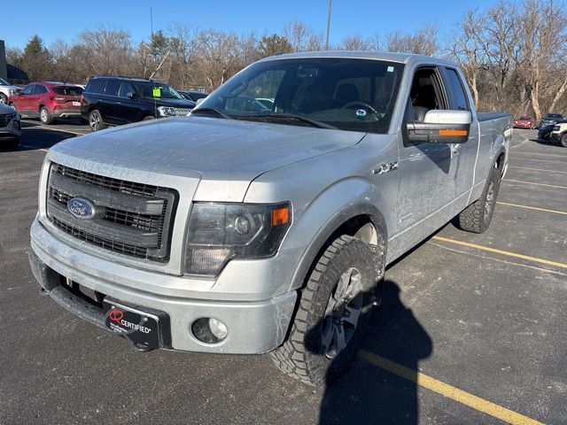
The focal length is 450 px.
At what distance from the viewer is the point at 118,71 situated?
55.9 metres

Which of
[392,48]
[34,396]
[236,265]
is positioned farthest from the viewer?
[392,48]

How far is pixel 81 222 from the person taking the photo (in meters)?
2.42

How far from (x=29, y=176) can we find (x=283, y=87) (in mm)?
6335

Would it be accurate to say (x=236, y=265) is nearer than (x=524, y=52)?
Yes

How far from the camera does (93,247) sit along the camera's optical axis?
239 centimetres

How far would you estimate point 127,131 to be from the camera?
9.37 feet

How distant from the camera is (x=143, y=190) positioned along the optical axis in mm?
2184

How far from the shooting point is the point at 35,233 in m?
2.75

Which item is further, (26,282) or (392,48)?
(392,48)

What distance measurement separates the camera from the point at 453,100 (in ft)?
14.2

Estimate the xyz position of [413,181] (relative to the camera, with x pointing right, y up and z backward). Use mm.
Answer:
(971, 235, -3346)

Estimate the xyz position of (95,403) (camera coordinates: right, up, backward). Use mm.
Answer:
(-1037, -1051, -2463)

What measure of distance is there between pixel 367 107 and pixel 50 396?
2716 millimetres

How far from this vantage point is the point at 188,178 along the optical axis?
208cm

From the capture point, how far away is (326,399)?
2570mm

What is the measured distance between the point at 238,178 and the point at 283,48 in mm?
53934

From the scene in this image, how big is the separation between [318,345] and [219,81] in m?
51.6

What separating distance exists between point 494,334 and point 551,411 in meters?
0.86

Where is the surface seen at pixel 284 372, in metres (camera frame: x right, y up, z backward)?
(0.01, -0.91, -2.54)

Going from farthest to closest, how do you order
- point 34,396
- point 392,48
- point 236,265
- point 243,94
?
1. point 392,48
2. point 243,94
3. point 34,396
4. point 236,265

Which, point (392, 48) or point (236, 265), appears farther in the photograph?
point (392, 48)

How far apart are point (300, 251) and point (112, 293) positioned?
0.96 m
